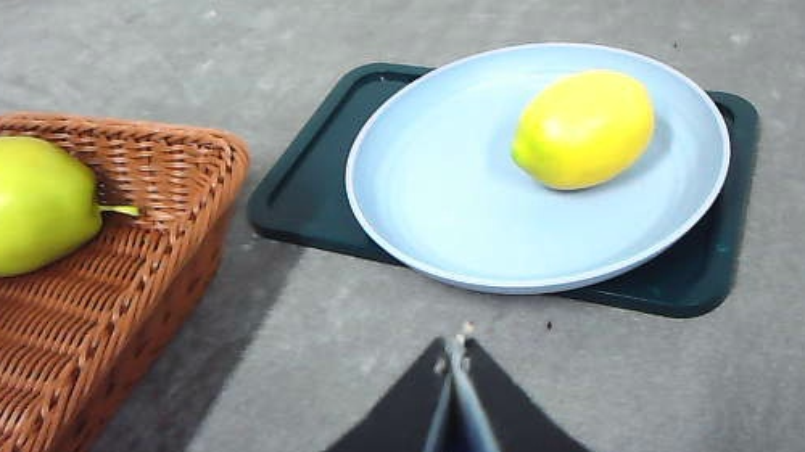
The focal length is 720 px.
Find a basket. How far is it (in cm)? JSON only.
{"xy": [23, 362], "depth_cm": 35.9}
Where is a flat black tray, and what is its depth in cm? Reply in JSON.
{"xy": [300, 179], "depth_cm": 43.7}
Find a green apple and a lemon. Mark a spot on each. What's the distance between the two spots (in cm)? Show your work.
Green apple: pixel (8, 203), depth ≈ 35.8 cm
Lemon: pixel (585, 129), depth ≈ 34.8 cm
Difference in the image plane ≈ 28.4 cm
Depth difference = 35.8 - 34.8 = 1.0 cm
Straight-line distance = √(difference in the image plane² + depth difference²) = √(28.4² + 1.0²) = 28.4 cm
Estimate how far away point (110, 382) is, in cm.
30.5
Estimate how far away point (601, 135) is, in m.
0.349
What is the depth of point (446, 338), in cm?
34.3
